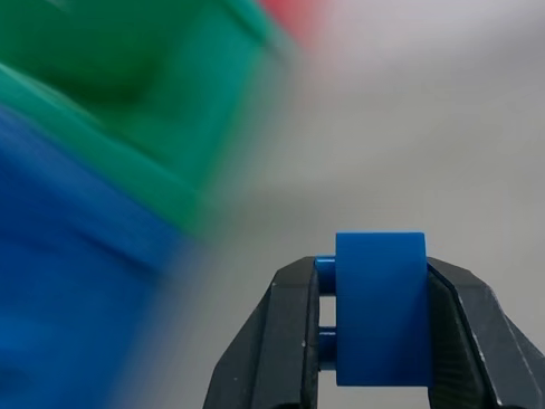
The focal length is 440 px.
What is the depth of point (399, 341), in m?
0.083
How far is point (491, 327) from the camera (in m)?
0.067
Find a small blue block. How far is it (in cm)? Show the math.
Pixel: (380, 266)
Opposite edges: (382, 232), (384, 385)
Apparent span = √((384 − 382)² + (385 − 232)²) = 153 px
Physical span ≈ 3.0 cm
Depth = focal length × physical span ÷ apparent span = 440 × 3.0 ÷ 153 = 8.6 cm
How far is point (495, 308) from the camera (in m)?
0.071
